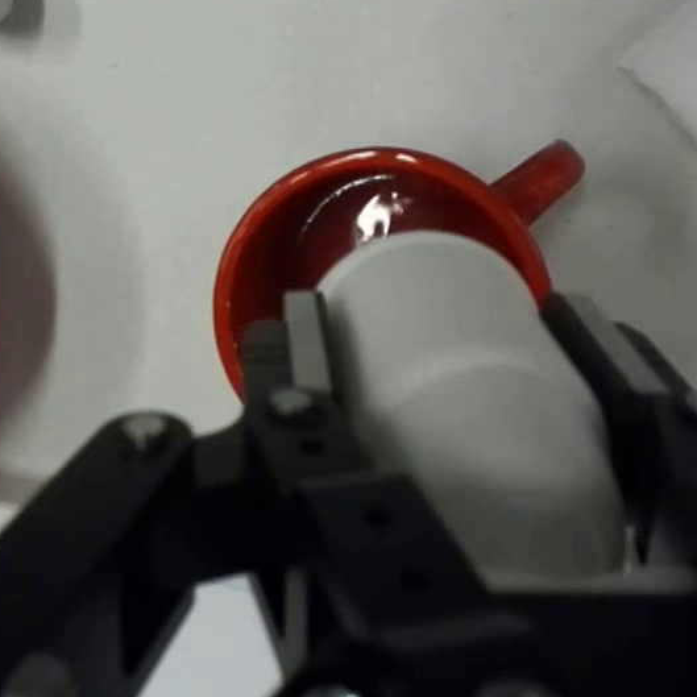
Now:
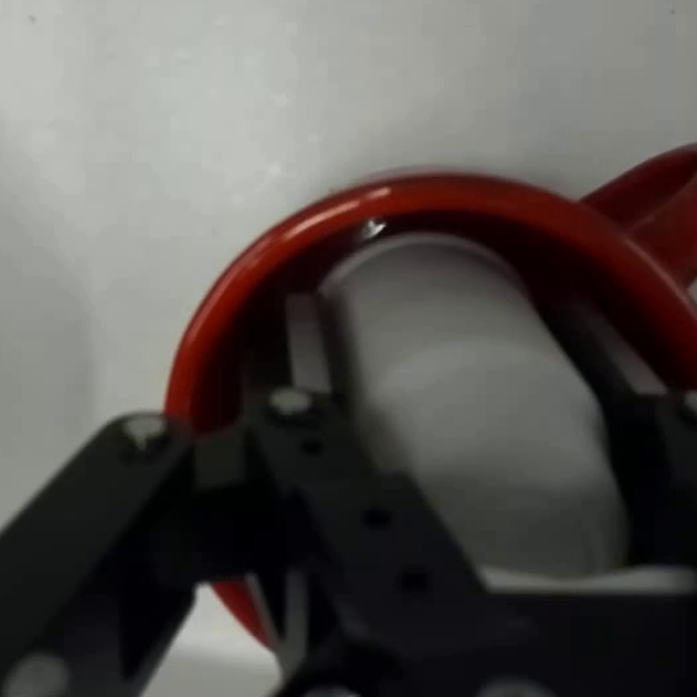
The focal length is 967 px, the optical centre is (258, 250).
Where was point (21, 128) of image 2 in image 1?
[103, 139]
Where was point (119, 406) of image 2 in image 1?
[160, 333]
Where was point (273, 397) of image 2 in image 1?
on the gripper
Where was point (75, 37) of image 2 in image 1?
[142, 79]
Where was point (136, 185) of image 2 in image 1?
[178, 179]
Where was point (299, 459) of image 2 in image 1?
on the gripper
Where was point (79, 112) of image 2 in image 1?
[142, 129]
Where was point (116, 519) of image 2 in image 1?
on the gripper
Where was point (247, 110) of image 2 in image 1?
[254, 130]
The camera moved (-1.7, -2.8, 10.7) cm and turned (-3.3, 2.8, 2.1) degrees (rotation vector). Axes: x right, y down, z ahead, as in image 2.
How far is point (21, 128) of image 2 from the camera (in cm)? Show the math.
Match in image 1: (103, 139)
Lens distortion: small
With the camera's turn undone = (103, 139) rotated by (3.3, -2.8, -2.1) degrees = (48, 88)
Disparity in y = 88 − 128 = -40 px
Pixels from centre = 88 − 250 = -162 px
Depth = (focal length × move down − pixels from centre × move ahead) ÷ disparity = (967 × (-2.8) − (-162) × 10.7) ÷ (-40) = (-2707.6 − (-1733.4)) ÷ (-40) = -974.2 ÷ (-40) = 24.4 cm
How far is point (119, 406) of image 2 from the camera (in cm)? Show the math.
Match in image 1: (160, 333)
Lens distortion: small
With the camera's turn undone = (160, 333) rotated by (3.3, -2.8, -2.1) degrees = (114, 282)
Disparity in y = 282 − 406 = -124 px
Pixels from centre = 282 − 250 = 32 px
Depth = (focal length × move down − pixels from centre × move ahead) ÷ disparity = (967 × (-2.8) − 32 × 10.7) ÷ (-124) = (-2707.6 − 342.4) ÷ (-124) = -3050 ÷ (-124) = 24.6 cm
